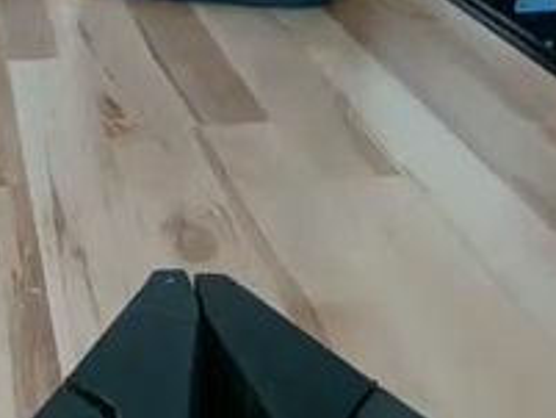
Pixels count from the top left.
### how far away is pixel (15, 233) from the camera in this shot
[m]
0.357 m, roughly.

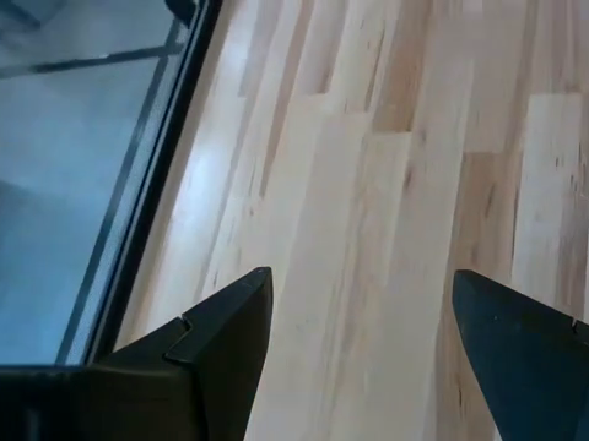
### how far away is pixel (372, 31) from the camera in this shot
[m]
0.390 m, roughly.

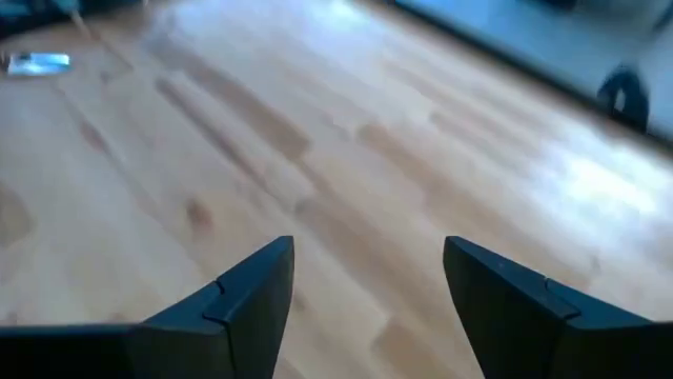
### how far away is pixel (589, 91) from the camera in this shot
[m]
0.489 m, roughly.

